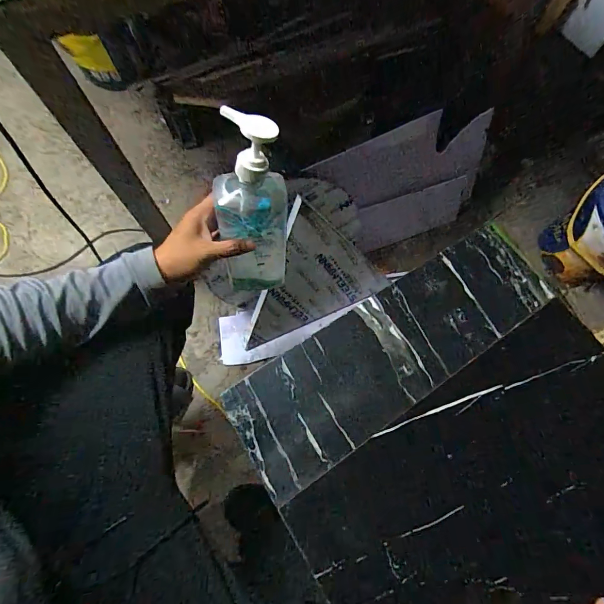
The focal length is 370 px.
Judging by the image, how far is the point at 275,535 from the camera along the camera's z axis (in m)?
0.453

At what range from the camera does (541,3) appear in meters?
0.993

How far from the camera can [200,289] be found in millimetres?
1041

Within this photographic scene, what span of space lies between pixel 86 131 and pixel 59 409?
18.89 inches

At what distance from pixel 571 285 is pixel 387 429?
811 mm

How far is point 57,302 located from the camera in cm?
42.8

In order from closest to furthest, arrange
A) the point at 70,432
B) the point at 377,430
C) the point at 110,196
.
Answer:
the point at 377,430
the point at 70,432
the point at 110,196

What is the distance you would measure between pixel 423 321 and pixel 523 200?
823 mm

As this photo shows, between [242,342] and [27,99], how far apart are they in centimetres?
102.2

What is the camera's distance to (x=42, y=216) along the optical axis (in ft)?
3.860

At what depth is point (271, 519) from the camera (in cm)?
46.1

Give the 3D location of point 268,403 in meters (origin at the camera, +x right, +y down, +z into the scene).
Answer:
(-0.034, 0.109, 0.408)

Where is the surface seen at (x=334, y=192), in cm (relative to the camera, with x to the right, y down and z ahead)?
(7.7, -24.6, 81.7)

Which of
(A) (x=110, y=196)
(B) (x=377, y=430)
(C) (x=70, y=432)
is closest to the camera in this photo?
(B) (x=377, y=430)

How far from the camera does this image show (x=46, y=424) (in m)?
0.430

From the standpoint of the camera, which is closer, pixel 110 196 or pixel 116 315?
pixel 116 315

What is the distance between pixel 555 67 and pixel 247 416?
156.2 centimetres

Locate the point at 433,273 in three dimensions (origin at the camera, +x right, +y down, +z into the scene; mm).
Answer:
(173, -37, 466)

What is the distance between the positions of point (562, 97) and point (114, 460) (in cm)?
162.7

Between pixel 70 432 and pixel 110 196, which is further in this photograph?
pixel 110 196

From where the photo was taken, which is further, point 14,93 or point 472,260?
point 14,93

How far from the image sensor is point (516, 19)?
1.042 m

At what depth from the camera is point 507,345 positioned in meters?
0.426
